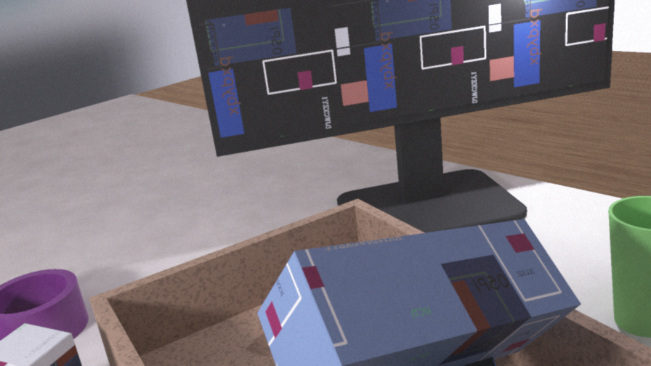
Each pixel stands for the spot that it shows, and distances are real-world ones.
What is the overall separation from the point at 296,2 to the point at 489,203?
0.350 m

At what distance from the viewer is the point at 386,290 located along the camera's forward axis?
0.369m

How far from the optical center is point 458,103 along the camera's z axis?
0.785 meters

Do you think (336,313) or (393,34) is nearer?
(336,313)

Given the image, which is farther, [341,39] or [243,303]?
[341,39]

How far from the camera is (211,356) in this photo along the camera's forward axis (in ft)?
1.927

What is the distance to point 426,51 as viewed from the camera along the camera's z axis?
753 mm

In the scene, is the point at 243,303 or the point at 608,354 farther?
the point at 243,303

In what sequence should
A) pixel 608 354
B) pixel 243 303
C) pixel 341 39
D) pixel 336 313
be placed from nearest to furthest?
pixel 336 313, pixel 608 354, pixel 243 303, pixel 341 39

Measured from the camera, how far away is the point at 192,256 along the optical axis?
0.786m

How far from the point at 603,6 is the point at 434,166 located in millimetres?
287

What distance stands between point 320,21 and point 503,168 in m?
2.228

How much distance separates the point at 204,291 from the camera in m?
0.620

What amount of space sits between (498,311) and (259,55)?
437 millimetres

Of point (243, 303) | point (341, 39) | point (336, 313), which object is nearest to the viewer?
point (336, 313)

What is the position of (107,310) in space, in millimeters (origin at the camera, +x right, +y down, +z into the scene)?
(-192, 112, 549)

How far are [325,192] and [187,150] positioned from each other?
15.03 inches

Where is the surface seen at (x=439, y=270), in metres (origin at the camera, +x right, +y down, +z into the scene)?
(0.073, 0.055, 0.396)

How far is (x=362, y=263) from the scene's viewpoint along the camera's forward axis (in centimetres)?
37.5

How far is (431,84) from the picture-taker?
0.769 metres

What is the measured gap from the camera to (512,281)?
1.358 ft

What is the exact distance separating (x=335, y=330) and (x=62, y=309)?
40.3 centimetres

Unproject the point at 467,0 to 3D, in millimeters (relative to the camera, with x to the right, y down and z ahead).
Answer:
(169, -217, 741)
